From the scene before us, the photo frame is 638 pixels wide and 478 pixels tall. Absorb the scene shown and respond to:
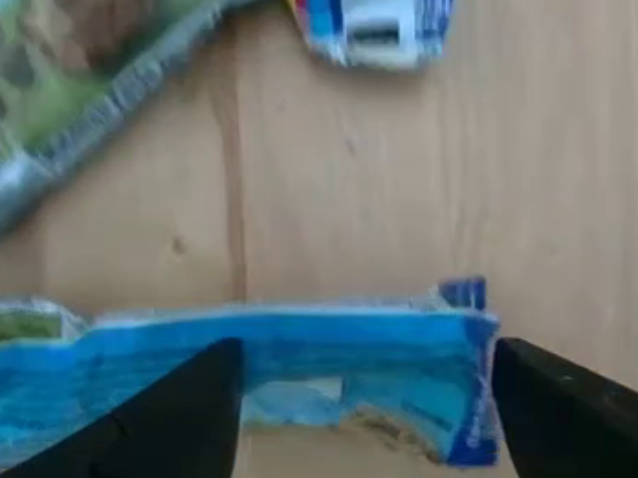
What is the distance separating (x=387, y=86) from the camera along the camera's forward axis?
13.7 cm

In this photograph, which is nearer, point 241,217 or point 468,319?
point 468,319

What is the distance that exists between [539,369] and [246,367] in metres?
0.050

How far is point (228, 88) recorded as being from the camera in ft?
0.454

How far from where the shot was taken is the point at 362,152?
0.136 m

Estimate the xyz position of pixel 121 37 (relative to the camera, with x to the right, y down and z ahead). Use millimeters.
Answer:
(-40, -41, 123)

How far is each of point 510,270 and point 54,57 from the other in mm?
107

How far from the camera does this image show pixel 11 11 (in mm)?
121

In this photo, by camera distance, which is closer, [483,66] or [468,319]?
[468,319]

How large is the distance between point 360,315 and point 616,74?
0.278ft

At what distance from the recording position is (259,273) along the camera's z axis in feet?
0.442

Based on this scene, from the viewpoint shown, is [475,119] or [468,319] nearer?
[468,319]

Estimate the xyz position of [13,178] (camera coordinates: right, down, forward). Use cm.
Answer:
(-6.5, -1.3, 12.6)

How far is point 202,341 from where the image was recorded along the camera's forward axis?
0.355 ft

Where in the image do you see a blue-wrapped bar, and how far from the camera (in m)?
(72, 383), 0.109 m

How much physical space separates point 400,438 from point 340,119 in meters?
0.071

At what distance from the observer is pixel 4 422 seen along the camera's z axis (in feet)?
0.358

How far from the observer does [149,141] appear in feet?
0.453
